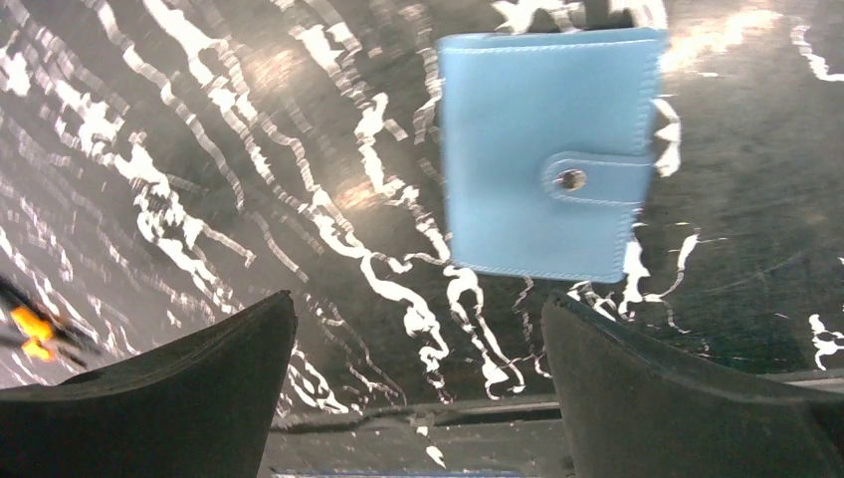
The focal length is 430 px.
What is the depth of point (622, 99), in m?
0.150
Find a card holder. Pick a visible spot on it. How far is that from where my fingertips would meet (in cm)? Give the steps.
Where the fingertips would meet: pixel (417, 299), depth: about 14.9 cm
Card holder: pixel (549, 94), depth: about 15.6 cm
Ahead = object depth - fingertip depth = 15.6 - 14.9 = 0.7 cm
Right of the fingertips: about 4.8 cm
Down from the fingertips: about -7.3 cm
Distance = sqrt(ahead^2 + right^2 + down^2) = sqrt(0.7^2 + 4.8^2 + (-7.3)^2) = 8.8 cm
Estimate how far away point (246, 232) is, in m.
0.274
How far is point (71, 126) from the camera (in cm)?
26.6
